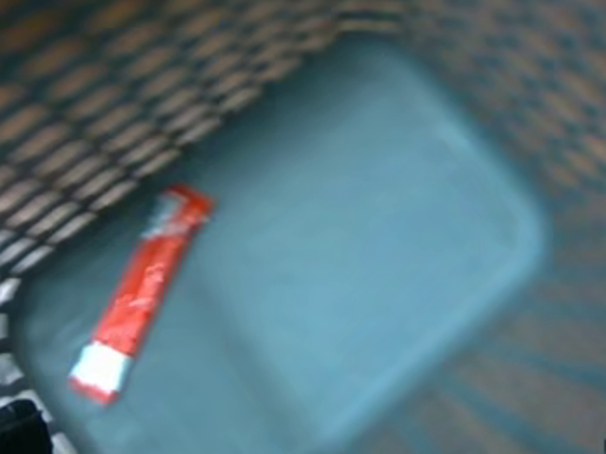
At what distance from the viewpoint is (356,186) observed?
0.410 m

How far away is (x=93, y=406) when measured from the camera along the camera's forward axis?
391mm

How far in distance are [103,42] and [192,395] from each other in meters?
0.235

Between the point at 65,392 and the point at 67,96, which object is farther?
the point at 65,392

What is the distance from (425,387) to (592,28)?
24.1 cm

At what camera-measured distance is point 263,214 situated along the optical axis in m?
0.410

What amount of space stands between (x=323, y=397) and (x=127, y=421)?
134mm

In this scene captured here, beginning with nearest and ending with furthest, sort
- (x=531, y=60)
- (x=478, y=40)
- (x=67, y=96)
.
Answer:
(x=67, y=96)
(x=531, y=60)
(x=478, y=40)

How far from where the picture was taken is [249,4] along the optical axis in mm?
323

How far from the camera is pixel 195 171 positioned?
416 millimetres

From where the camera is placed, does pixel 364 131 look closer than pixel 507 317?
No

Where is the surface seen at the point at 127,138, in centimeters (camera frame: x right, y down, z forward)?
(-10.6, -5.4, 35.0)

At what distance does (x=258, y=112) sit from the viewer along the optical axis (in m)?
0.426

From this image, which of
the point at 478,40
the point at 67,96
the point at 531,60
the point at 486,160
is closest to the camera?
the point at 67,96

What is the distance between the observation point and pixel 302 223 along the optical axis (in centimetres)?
40.8

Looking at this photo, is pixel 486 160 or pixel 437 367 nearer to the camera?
pixel 437 367

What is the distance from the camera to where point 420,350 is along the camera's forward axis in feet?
1.264

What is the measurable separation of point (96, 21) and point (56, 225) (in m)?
0.159

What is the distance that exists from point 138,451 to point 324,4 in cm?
32.5

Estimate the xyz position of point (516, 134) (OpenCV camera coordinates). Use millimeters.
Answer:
(143, -62, 371)

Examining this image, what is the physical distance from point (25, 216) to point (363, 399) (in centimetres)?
24.4

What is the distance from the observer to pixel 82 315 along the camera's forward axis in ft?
1.325

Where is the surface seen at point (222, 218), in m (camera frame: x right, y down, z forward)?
(-0.058, -0.006, 0.411)
